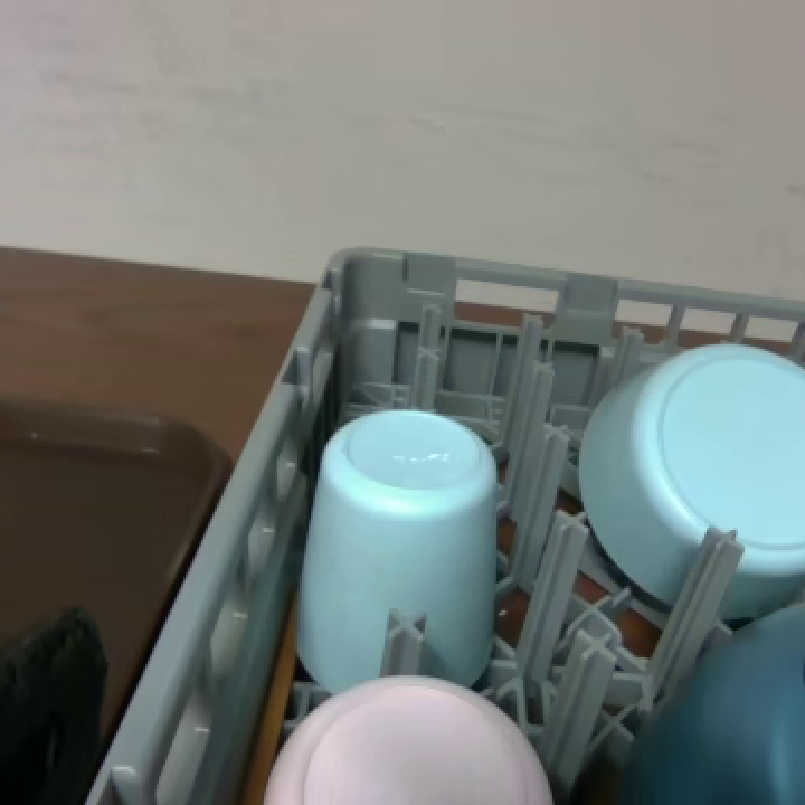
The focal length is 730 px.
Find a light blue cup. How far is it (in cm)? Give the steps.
Pixel: (408, 490)
Edge pixels: (308, 549), (496, 557)
Size in the image = √((496 − 308)² + (557 − 549)²) = 188 px
True size ≈ 6.1 cm
Depth = focal length × true size ÷ size in the image = 730 × 6.1 ÷ 188 = 23.7 cm
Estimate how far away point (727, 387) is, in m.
0.297
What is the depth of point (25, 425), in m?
0.385
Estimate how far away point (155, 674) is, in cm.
16.4
